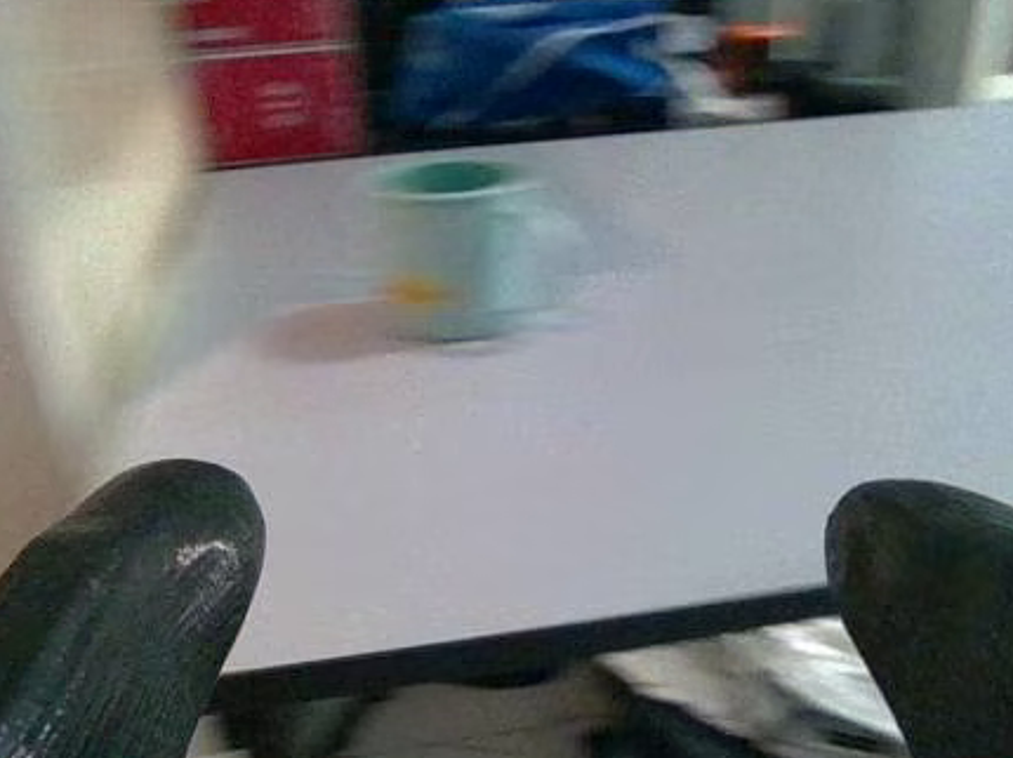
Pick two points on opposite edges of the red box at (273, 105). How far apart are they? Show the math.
Actual size ≈ 14.8 cm
Edge pixels: (203, 111), (358, 99)
Apparent size = √((358 - 203)² + (111 - 99)²) = 155 px
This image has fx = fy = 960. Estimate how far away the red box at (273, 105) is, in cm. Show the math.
Depth = focal length × actual size / apparent size = 960 × 14.8 / 155 = 91.7 cm
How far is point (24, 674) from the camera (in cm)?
6.1
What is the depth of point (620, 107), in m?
1.009
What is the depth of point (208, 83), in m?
0.901
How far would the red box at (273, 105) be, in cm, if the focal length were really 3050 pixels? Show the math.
Depth = focal length × actual size / apparent size = 3050 × 14.8 / 155 = 291.2 cm
